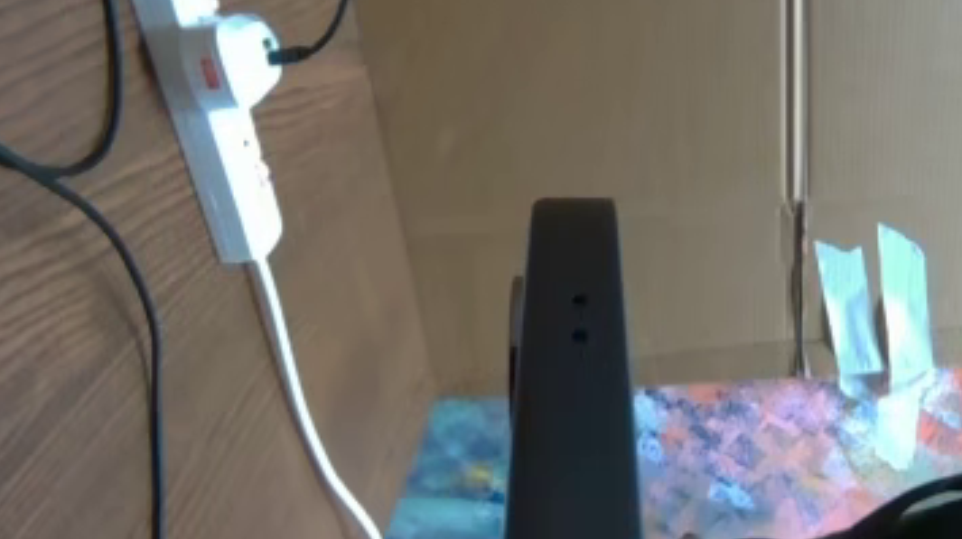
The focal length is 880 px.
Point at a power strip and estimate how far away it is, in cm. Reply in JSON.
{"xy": [210, 47], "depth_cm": 49.3}
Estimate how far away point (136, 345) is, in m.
0.476
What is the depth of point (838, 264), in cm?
96.3
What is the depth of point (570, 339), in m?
0.096
